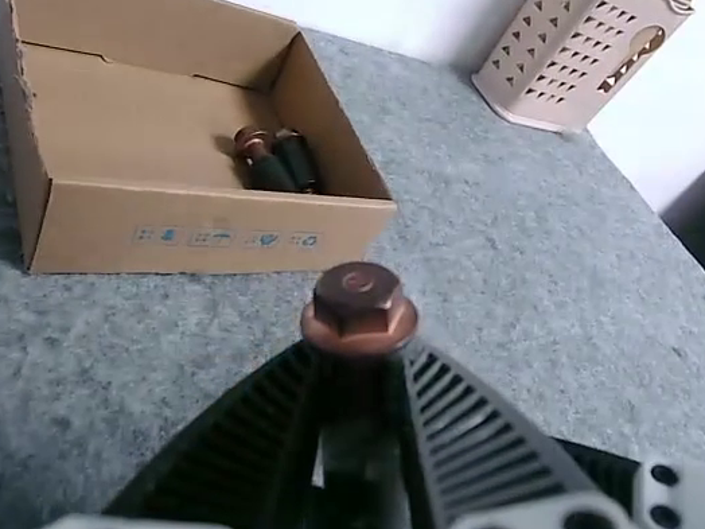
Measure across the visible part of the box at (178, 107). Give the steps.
Actual span ~ 16.2 cm
Opposite edges: (4, 106), (340, 108)
Apparent span = sqrt((340 - 4)**2 + (108 - 106)**2) = 336 px
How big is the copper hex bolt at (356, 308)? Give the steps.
Actual span ~ 2.1 cm
Opposite edges: (313, 298), (416, 324)
Apparent span = sqrt((416 - 313)**2 + (324 - 298)**2) = 106 px
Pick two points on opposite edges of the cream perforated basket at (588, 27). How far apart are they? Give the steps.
Actual span ~ 11.9 cm
Opposite edges: (519, 10), (625, 82)
Apparent span = sqrt((625 - 519)**2 + (82 - 10)**2) = 128 px
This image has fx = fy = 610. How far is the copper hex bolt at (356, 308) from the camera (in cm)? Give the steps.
Depth = focal length * actual span / apparent span = 610 * 2.1 / 106 = 12.1 cm
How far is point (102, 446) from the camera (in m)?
0.197
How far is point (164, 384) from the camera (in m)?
0.222
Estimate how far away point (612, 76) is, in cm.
55.7
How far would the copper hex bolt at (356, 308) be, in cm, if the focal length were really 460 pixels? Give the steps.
Depth = focal length * actual span / apparent span = 460 * 2.1 / 106 = 9.1 cm
